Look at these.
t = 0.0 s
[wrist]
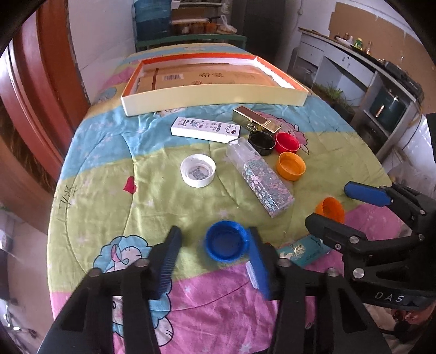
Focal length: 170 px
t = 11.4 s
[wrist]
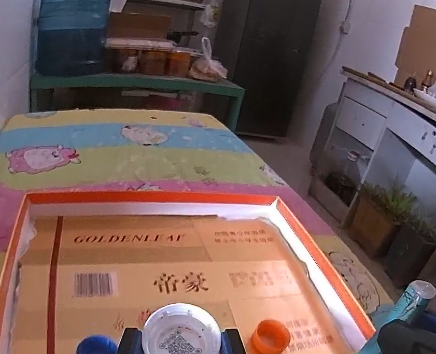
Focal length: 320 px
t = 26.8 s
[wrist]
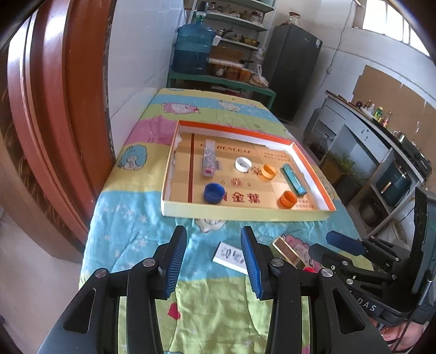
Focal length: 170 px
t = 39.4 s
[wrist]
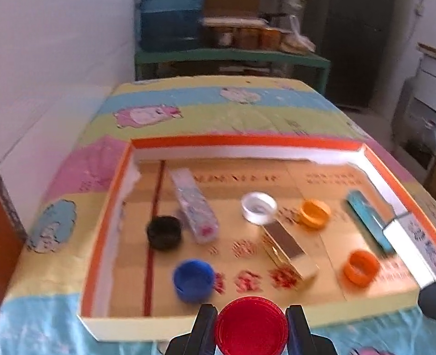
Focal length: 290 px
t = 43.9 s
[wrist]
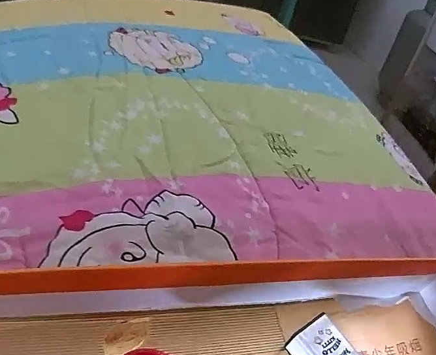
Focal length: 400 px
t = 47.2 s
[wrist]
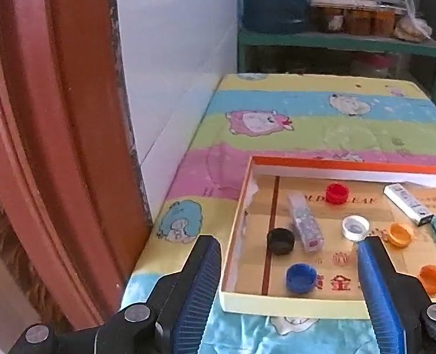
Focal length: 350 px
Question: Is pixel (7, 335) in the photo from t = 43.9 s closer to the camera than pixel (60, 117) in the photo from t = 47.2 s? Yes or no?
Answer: yes

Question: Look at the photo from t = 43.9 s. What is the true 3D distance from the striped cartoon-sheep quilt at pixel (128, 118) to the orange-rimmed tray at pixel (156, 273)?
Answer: about 152 mm

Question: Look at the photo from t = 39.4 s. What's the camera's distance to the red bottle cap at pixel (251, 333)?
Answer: about 101 mm

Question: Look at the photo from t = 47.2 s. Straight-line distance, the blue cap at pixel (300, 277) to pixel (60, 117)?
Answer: about 261 mm

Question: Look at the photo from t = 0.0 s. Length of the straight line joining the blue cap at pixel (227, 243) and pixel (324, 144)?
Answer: about 194 mm

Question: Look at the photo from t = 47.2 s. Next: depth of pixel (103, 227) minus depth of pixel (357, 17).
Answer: about -821 mm

